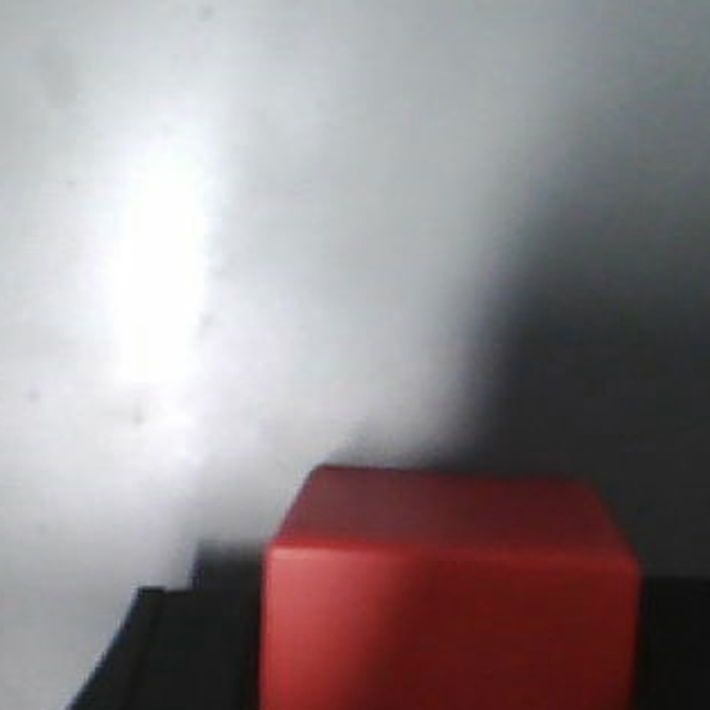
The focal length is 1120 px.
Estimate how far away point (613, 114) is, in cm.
14.0
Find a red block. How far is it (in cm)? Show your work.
Position in the image: (446, 679)
Edges: (261, 681), (630, 700)
Span in the image = √((630 - 261)² + (700 - 681)²) = 369 px
Actual span ≈ 3.5 cm
Distance from the camera = focal length × actual span / span in the image = 1120 × 3.5 / 369 = 10.6 cm
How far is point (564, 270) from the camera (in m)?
0.140
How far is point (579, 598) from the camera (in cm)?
10.6
